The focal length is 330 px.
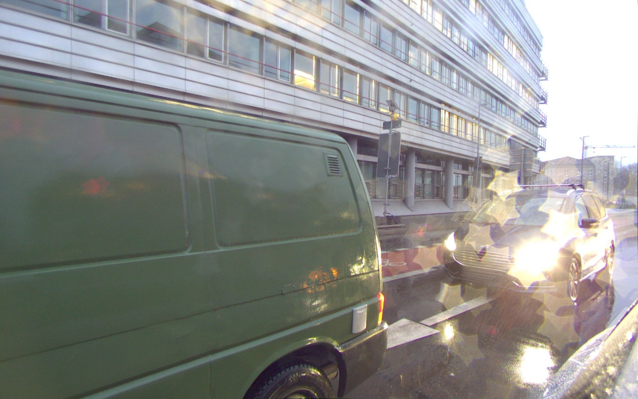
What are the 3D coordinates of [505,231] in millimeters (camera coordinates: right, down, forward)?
(2946, 534, 5087)

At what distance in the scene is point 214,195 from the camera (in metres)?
1.25

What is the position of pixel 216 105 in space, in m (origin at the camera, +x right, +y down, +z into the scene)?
(-0.47, -0.41, 1.58)

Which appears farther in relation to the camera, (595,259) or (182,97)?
(595,259)

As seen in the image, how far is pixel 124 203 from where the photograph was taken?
4.01 ft

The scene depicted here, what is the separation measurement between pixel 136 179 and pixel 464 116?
28199 mm

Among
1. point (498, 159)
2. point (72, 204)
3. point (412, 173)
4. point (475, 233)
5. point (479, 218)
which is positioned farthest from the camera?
point (498, 159)

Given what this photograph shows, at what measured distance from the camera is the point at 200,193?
1260mm

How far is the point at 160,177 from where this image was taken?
1.34m

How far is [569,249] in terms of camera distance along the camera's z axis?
4.63 meters

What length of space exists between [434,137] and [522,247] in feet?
60.9

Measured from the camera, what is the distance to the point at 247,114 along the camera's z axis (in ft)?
5.55

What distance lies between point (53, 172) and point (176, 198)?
1.20 feet

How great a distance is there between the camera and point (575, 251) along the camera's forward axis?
15.3 feet

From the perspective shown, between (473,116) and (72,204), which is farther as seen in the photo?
(473,116)

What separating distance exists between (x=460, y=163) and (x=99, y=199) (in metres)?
30.1

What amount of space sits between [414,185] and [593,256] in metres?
16.0

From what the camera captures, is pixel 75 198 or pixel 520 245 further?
pixel 520 245

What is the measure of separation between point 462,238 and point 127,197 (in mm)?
5273

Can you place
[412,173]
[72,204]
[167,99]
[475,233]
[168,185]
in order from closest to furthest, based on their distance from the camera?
[72,204] < [168,185] < [167,99] < [475,233] < [412,173]

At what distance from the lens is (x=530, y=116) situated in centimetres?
3904

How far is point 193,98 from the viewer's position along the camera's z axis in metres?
1.54

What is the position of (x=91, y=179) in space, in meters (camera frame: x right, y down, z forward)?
(-0.72, -0.05, 1.06)
